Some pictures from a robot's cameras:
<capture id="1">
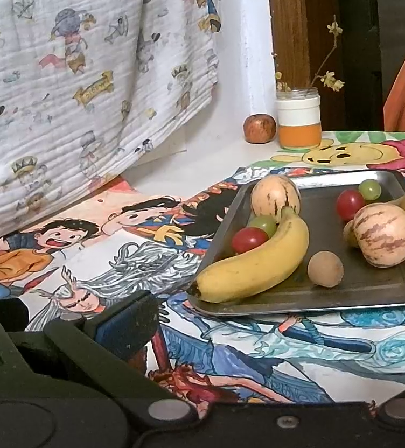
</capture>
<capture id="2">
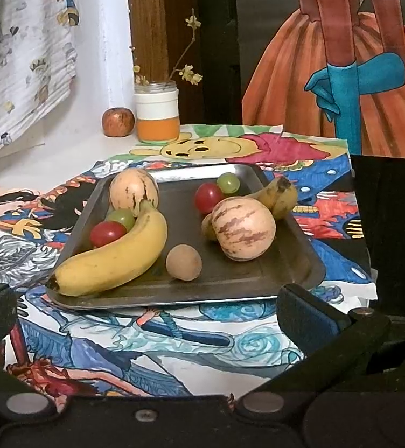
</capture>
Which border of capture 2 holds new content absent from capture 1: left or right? right
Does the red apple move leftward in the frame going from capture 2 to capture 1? no
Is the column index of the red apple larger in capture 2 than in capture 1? no
